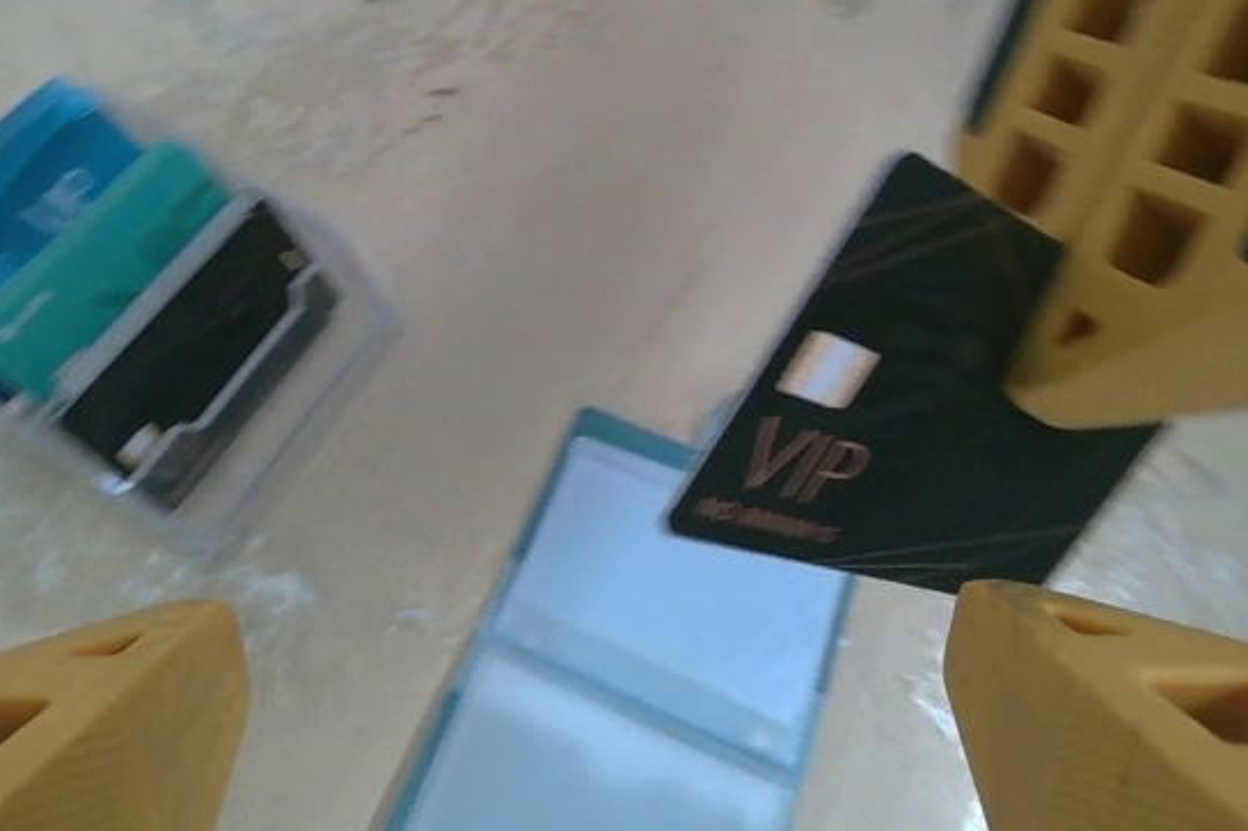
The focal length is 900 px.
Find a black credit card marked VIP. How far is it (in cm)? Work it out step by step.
Position in the image: (898, 388)
Opposite edges: (845, 569), (1058, 246)
Apparent size = √((1058 - 845)² + (569 - 246)²) = 387 px
Physical size ≈ 5.3 cm
Depth = focal length × physical size / apparent size = 900 × 5.3 / 387 = 12.3 cm
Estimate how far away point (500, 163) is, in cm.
37.3
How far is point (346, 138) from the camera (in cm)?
37.6
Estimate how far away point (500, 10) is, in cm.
42.2
